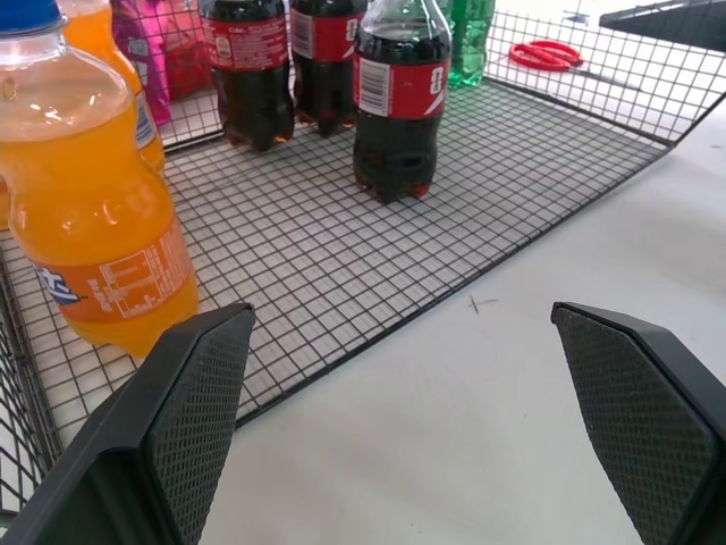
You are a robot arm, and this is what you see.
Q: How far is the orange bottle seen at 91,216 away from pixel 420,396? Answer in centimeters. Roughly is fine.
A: approx. 16 centimeters
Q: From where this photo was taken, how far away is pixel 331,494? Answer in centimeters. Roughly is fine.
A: approx. 17 centimeters
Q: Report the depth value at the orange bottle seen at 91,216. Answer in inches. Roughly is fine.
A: approx. 7 inches
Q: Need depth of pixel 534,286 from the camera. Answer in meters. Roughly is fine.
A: approx. 0.26 meters
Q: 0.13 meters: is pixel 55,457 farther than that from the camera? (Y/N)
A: Y
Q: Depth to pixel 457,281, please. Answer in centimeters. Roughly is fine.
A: approx. 26 centimeters
